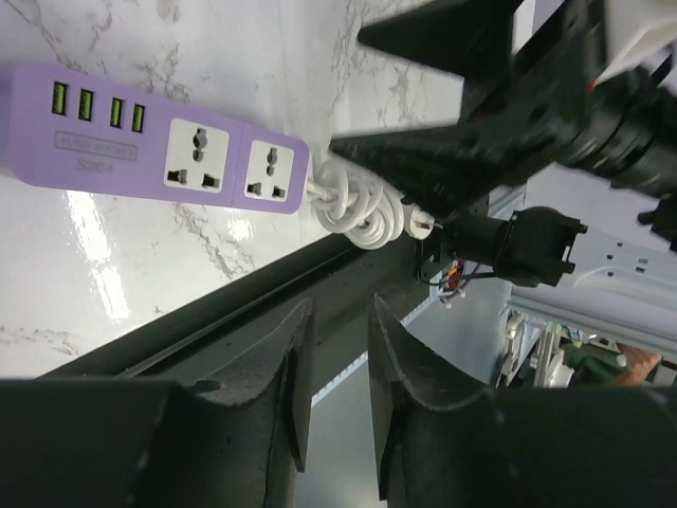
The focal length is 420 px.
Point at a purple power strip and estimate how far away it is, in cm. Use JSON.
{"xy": [57, 150], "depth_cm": 16.7}
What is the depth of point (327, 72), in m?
0.316
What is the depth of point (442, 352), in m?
0.643
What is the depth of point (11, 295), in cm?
19.3
